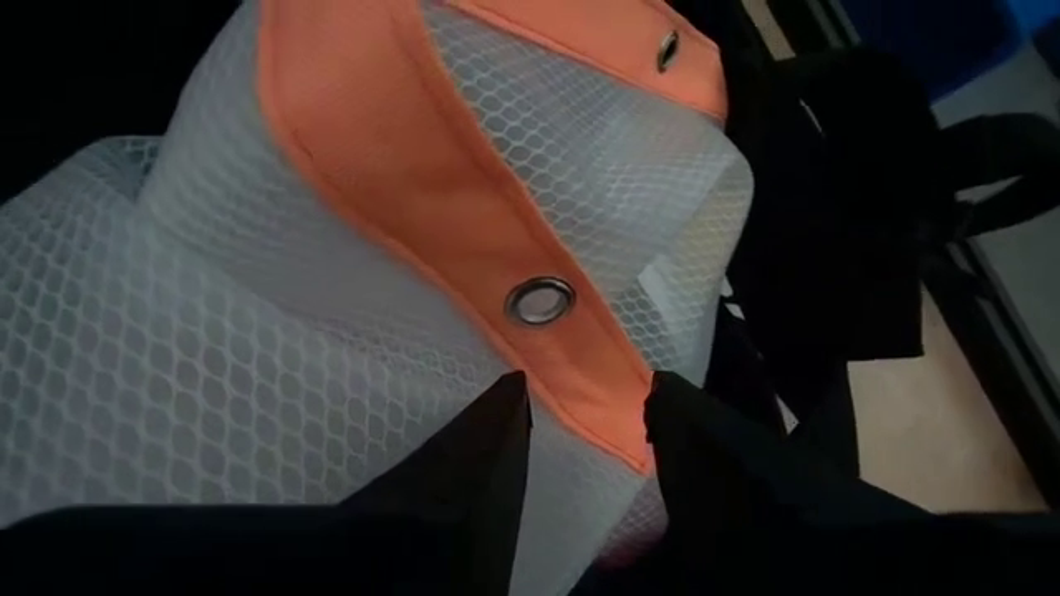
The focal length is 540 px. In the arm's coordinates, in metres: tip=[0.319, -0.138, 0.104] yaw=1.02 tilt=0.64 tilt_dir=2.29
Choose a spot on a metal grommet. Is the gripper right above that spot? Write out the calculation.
Metal grommet: pixel (554, 297)
Going straight down, the gripper lands at: (555, 399)
Gap right in the image ≈ -0.002 m
Gap up in the image ≈ 0.023 m
Image right, in the arm's axes = (cos(yaw), sin(yaw)) = (cos(1.02), sin(1.02)) = (0.523, 0.852)
Image up, in the arm's axes = (-sin(yaw), cos(yaw)) = (-0.852, 0.523)
Move = gap right × image right + gap up × image up = -0.002 × (0.523, 0.852) + 0.023 × (-0.852, 0.523) = (-0.021, 0.010) m
New position = tip + move = (0.319, -0.138) + (-0.021, 0.010) = (0.298, -0.128) m
Distance to move = √((-0.021)² + 0.010²) = 0.023 m
Lined up (within 0.02 m)? 0.023 ≥ 0.02, so no
